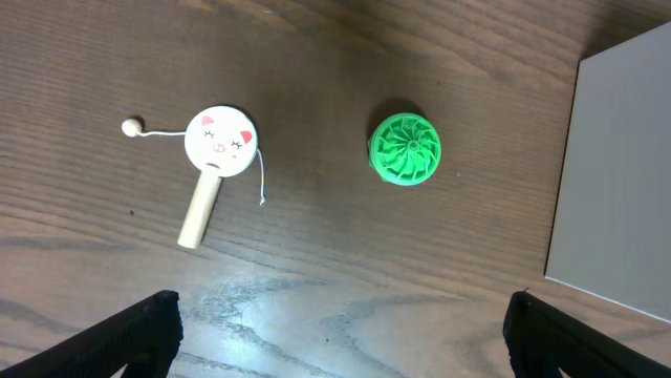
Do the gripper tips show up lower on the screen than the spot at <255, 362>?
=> No.
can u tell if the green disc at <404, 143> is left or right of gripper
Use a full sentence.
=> Relative to the end effector, the green disc at <404, 143> falls on the right.
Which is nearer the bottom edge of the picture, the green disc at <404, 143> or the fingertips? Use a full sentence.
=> The fingertips are nearer the bottom of the picture than the green disc at <404, 143>.
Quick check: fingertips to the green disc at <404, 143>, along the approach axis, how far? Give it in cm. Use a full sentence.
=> The approach-axis offset between the TCP and the green disc at <404, 143> is 15.8 cm.
